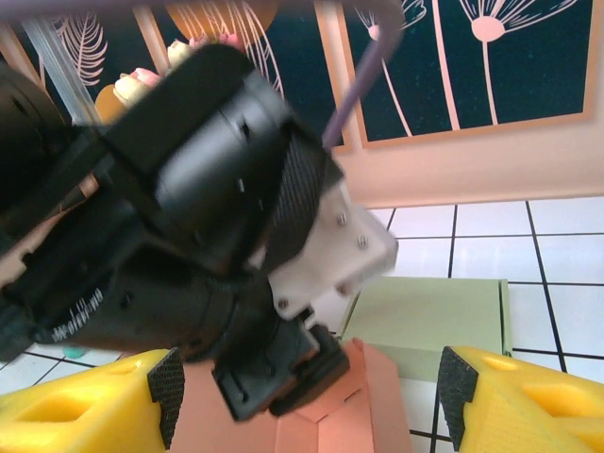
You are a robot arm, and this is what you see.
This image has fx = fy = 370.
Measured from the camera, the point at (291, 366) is 7.6in away.
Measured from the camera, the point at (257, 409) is 7.6in away.
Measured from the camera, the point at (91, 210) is 4.9in away.
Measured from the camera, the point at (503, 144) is 22.4in away.
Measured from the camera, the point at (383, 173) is 26.2in away.
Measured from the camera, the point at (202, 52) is 4.4in away.
